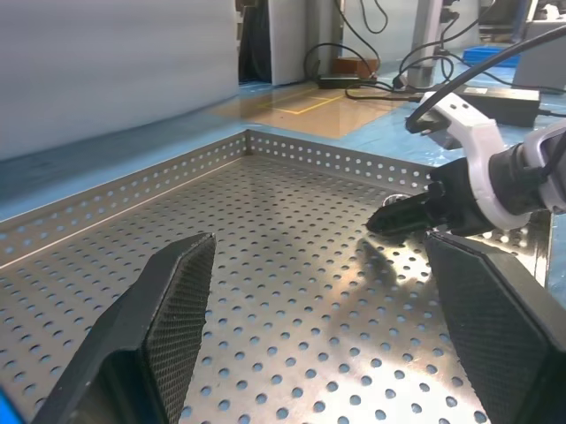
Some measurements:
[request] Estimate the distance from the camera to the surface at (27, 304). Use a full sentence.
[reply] From the viewpoint of this photo, the surface at (27, 304) is 272 mm away.
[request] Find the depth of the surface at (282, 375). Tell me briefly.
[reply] The depth of the surface at (282, 375) is 208 mm.
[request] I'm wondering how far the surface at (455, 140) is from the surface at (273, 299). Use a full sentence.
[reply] The real-world distance between the surface at (273, 299) and the surface at (455, 140) is approximately 199 mm.
